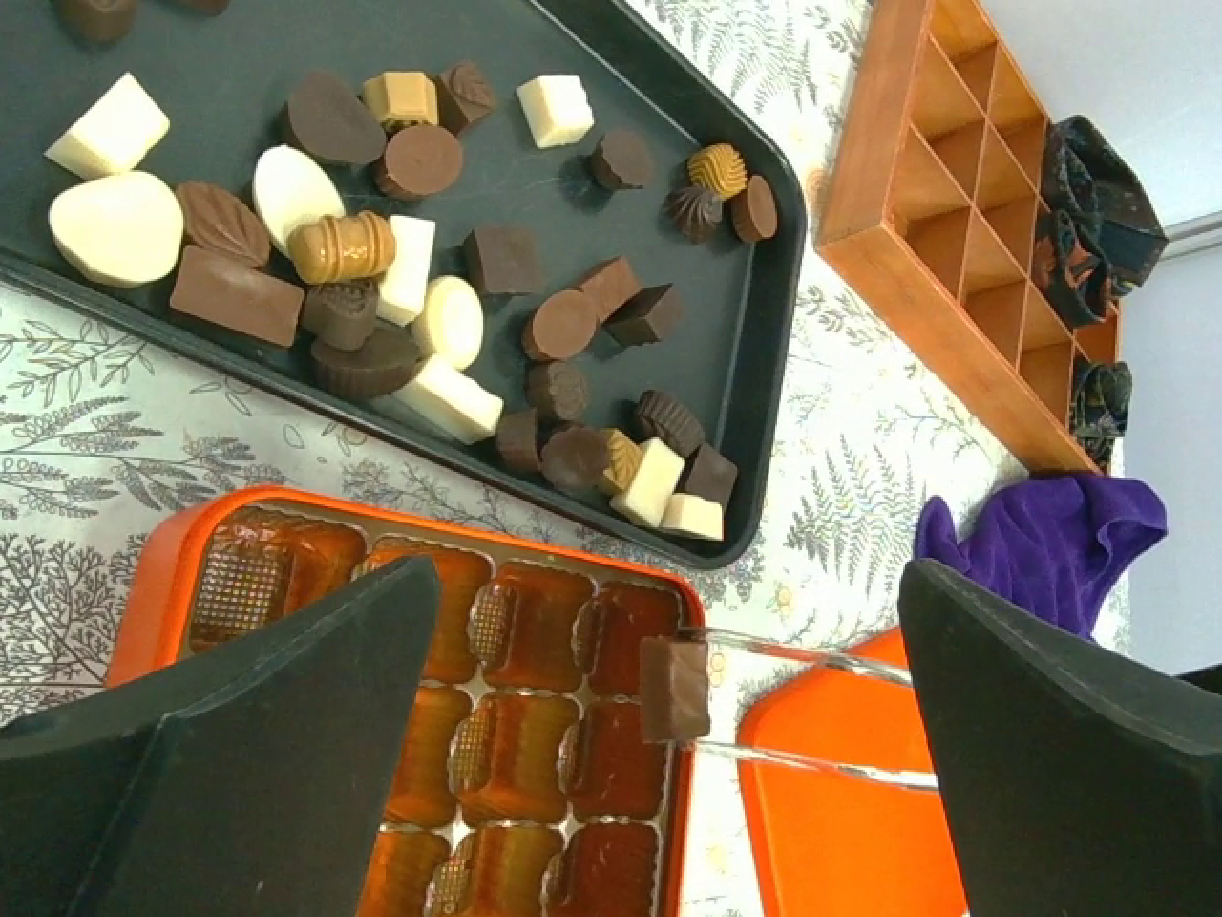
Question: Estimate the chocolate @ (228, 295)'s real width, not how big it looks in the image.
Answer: 2 centimeters

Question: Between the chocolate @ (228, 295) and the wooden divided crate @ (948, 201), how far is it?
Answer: 45 centimeters

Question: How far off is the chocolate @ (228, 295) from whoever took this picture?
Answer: 25 centimeters

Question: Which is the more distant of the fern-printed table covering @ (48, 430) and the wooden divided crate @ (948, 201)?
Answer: the wooden divided crate

